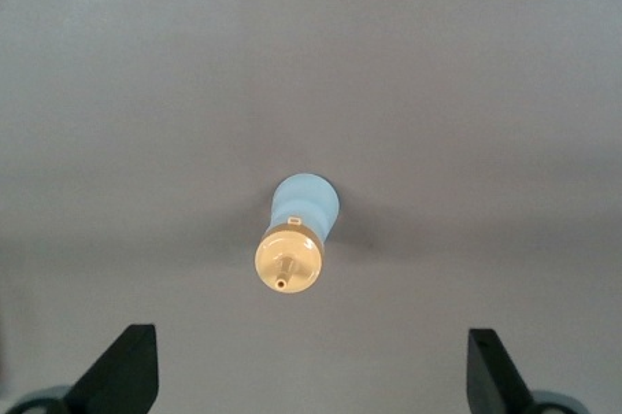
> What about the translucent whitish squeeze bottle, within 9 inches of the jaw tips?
No
